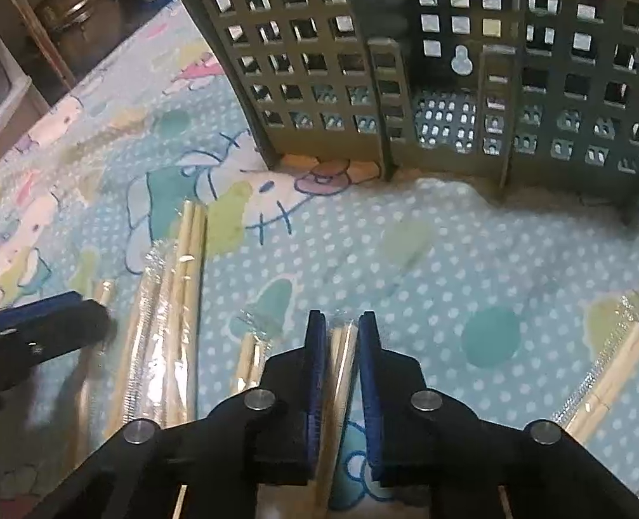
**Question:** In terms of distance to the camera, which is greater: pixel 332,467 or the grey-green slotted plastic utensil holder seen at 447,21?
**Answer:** The grey-green slotted plastic utensil holder seen at 447,21

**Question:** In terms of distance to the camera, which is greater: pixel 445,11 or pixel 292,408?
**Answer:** Pixel 445,11

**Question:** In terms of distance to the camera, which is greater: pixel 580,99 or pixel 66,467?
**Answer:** Pixel 66,467

